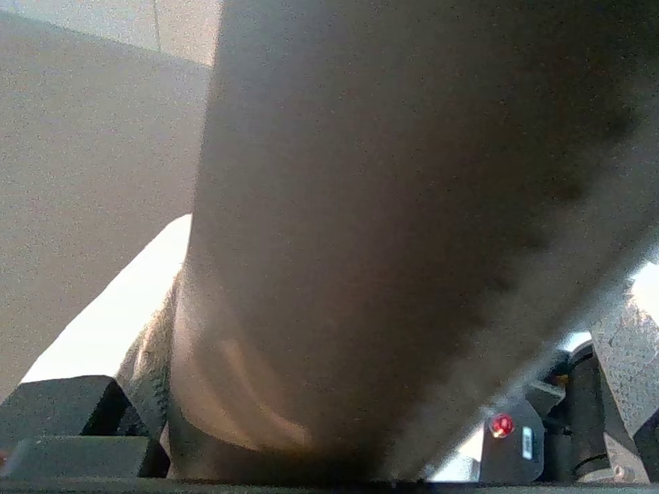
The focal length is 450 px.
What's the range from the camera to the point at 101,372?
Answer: approximately 7.6 cm
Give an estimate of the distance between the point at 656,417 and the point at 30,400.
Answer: approximately 10.8 cm
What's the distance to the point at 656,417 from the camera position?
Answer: approximately 7.8 cm
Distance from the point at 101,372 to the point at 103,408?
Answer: approximately 0.6 cm
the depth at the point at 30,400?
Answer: approximately 7.2 cm
